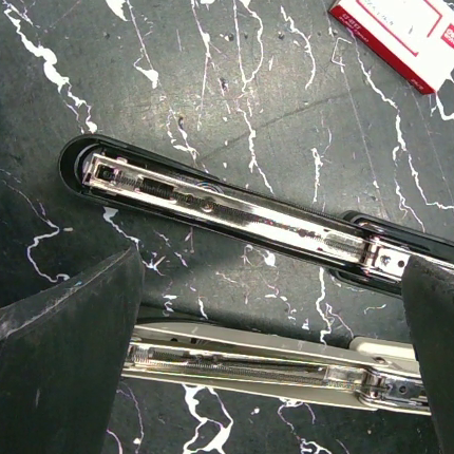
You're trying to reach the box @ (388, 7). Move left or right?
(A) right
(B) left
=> (A)
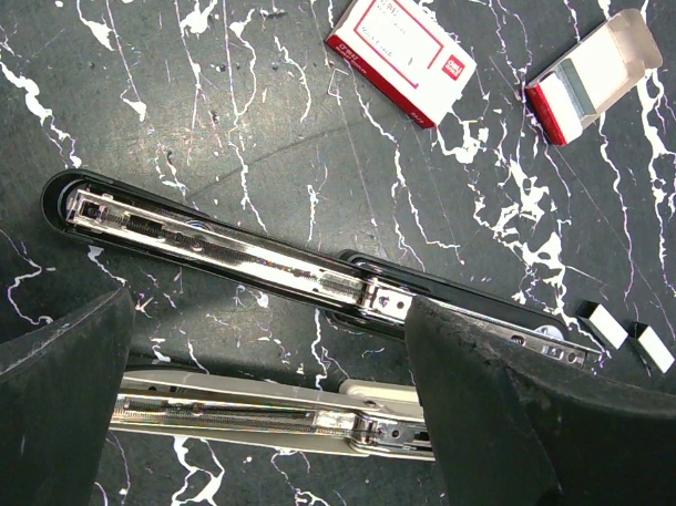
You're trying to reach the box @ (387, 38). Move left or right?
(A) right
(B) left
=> (A)
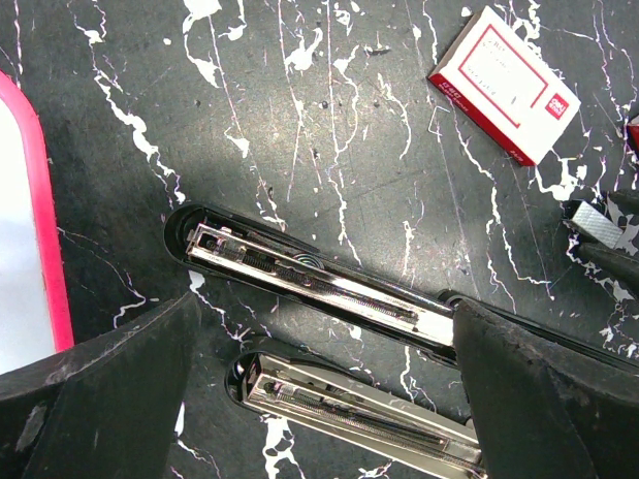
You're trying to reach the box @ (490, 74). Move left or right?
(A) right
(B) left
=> (A)
